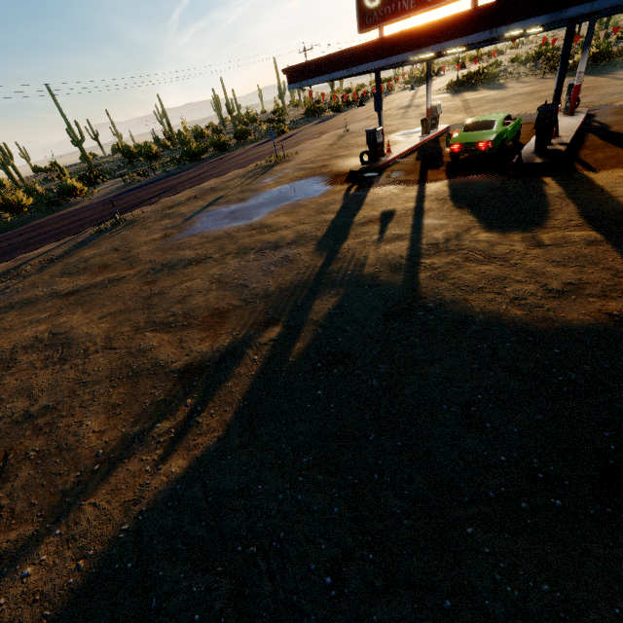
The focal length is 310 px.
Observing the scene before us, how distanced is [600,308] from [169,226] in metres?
14.9

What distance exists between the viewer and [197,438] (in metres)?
4.74

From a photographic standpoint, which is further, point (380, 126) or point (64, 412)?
point (380, 126)

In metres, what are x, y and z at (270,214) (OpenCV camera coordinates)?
(-1.71, -4.00, 12.87)

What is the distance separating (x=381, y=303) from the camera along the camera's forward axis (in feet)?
21.3

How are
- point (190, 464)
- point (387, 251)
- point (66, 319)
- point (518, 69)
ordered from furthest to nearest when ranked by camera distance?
point (518, 69), point (66, 319), point (387, 251), point (190, 464)

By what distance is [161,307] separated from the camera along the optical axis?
27.1 ft

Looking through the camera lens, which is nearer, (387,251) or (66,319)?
(387,251)

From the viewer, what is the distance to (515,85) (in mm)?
32531

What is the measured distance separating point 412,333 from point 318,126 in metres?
36.7

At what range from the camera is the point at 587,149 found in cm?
1182

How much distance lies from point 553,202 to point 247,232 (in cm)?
958

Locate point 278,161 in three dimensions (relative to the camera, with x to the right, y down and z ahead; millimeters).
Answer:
(-2308, -10645, 22047)

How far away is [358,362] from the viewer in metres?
5.31

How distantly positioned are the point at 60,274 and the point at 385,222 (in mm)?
12143

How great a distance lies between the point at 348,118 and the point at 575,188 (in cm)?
3281

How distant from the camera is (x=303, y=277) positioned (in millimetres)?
8000

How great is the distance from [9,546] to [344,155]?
2151 cm

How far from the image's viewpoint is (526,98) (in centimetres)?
2492

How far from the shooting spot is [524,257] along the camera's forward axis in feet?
22.3

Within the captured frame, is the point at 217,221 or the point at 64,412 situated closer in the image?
the point at 64,412

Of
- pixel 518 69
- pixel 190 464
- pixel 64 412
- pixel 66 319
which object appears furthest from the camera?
pixel 518 69

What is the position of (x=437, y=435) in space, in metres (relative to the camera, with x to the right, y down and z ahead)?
(1.62, 1.59, 3.99)
